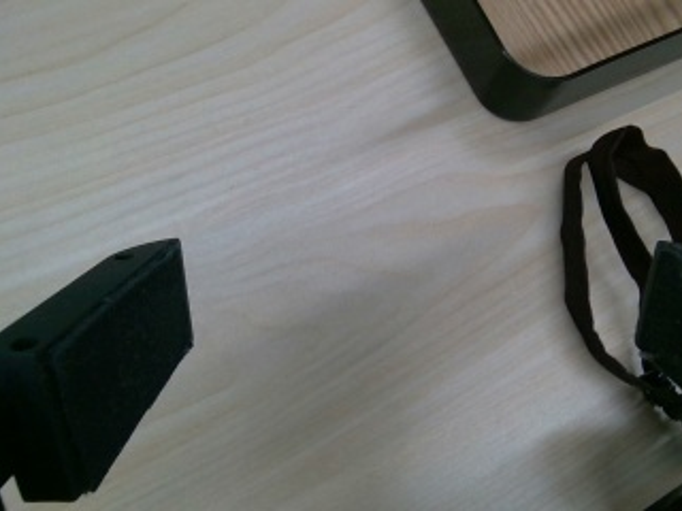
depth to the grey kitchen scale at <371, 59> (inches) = Can't see any grey kitchen scale
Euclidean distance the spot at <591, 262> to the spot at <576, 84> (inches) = 3
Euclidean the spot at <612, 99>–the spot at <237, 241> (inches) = 7
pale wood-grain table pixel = <335, 213>
